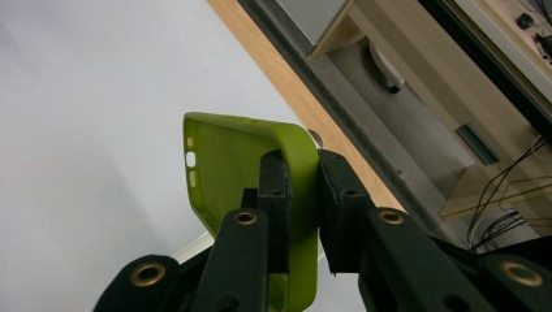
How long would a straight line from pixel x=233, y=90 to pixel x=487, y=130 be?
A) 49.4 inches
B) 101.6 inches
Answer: A) 49.4 inches
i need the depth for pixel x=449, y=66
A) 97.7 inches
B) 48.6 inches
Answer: B) 48.6 inches
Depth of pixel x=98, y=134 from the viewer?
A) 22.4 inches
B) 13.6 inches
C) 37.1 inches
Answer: B) 13.6 inches
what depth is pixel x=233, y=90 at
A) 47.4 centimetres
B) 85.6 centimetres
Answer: A) 47.4 centimetres
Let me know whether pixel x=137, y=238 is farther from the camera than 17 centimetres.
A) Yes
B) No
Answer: A) Yes
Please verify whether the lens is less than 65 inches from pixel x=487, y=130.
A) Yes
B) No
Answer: A) Yes
